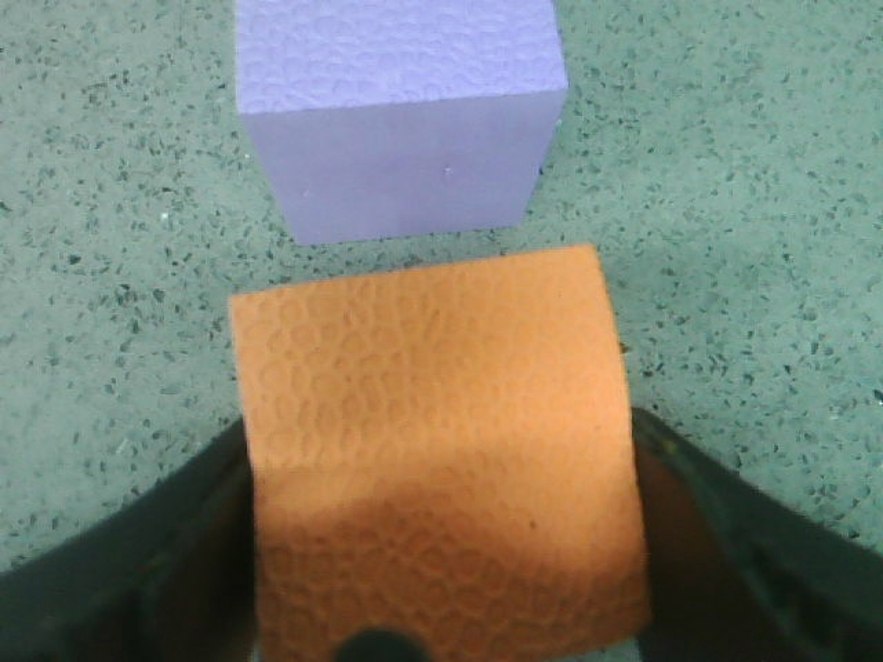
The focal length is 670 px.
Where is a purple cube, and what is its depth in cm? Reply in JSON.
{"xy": [400, 117], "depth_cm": 12.6}
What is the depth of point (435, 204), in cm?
16.1
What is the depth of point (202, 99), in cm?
19.0
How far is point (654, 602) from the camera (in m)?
0.097
